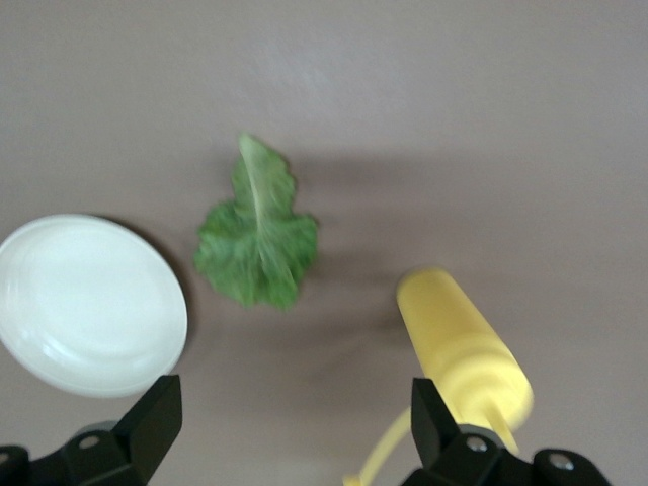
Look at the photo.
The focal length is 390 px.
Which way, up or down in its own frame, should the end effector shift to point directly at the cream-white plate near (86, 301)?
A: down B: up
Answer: A
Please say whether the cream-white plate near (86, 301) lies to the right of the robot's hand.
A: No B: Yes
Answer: A
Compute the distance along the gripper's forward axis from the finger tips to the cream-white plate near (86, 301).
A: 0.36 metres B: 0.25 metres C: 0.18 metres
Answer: B
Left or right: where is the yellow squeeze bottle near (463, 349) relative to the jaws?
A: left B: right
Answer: B
